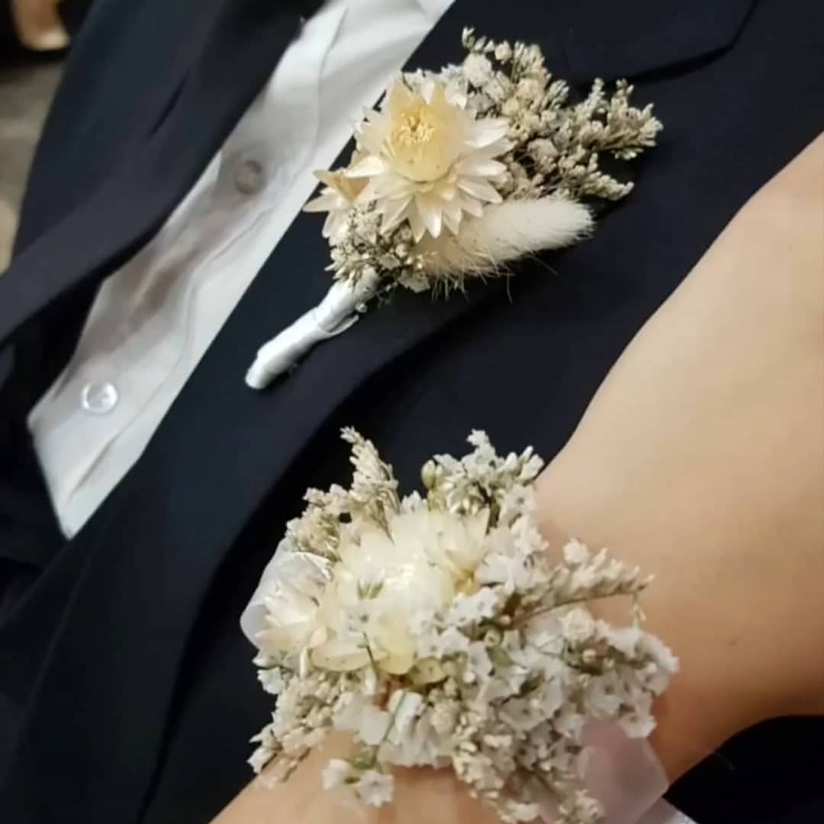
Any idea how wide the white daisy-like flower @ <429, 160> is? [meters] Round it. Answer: 0.04 m
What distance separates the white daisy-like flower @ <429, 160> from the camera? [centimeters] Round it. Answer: 48 cm
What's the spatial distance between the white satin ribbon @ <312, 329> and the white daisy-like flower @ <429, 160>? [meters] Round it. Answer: 0.07 m
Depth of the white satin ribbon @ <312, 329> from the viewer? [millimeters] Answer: 519 mm
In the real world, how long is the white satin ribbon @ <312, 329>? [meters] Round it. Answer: 0.05 m
